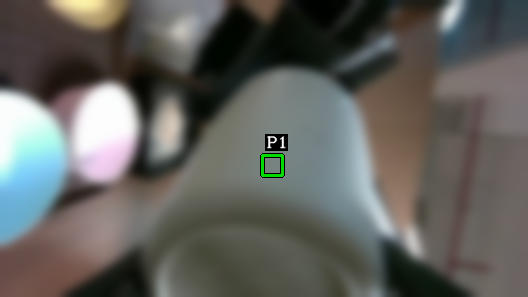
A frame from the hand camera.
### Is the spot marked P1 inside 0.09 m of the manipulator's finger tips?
Yep.

